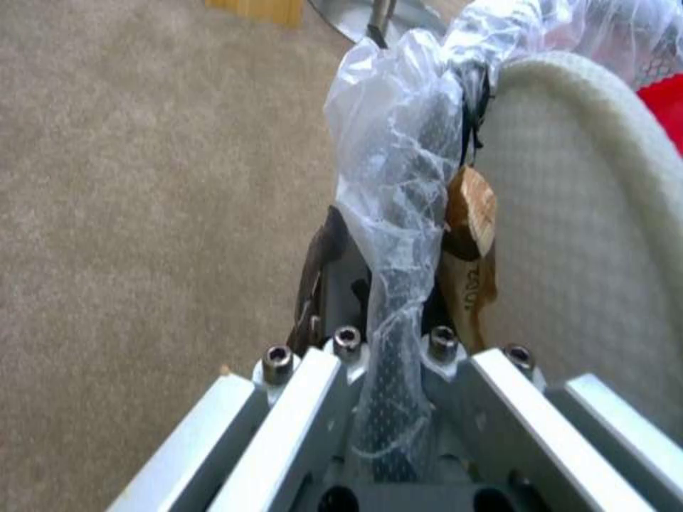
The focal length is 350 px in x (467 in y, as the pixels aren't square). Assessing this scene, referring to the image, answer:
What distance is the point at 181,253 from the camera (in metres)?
0.485

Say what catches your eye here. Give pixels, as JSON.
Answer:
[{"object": "wooden stick", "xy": [469, 220]}, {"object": "white slipper", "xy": [569, 214]}]

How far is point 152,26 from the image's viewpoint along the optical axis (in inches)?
29.09

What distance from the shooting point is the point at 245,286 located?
494 mm

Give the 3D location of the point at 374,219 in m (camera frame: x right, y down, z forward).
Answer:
(0.012, -0.010, 0.121)

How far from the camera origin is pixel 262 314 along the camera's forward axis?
18.83 inches

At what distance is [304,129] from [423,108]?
25.06 inches

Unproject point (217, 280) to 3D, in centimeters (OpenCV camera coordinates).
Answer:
(-17.2, 2.3, 48.3)

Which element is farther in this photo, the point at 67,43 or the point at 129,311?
the point at 67,43

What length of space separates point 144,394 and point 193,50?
587 mm

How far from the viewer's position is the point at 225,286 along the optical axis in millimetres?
483

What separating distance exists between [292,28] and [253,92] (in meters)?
0.305

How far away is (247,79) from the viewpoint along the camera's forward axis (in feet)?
2.474

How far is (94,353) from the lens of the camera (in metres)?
0.386

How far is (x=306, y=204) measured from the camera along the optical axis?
0.615 m

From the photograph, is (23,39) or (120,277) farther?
(23,39)

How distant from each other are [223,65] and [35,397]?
58.4 cm
